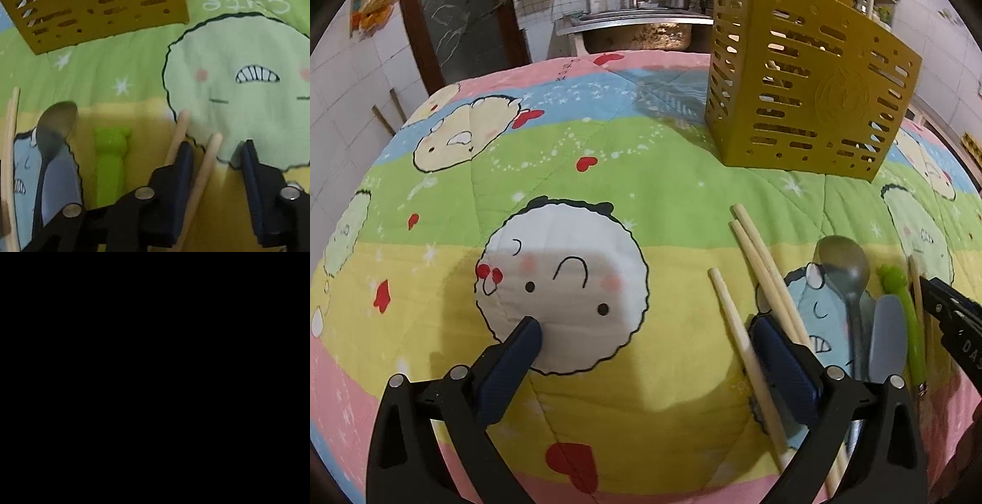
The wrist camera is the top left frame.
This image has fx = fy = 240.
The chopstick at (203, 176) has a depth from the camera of 11.8 centimeters.
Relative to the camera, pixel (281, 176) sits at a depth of 8.2 centimeters.
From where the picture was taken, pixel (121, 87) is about 15.5 centimeters away.
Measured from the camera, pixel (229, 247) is 10.0 centimeters away.
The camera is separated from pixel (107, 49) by 17.7 centimeters.
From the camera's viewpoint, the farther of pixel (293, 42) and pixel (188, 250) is pixel (293, 42).
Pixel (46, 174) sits 13.8 centimeters from the camera.
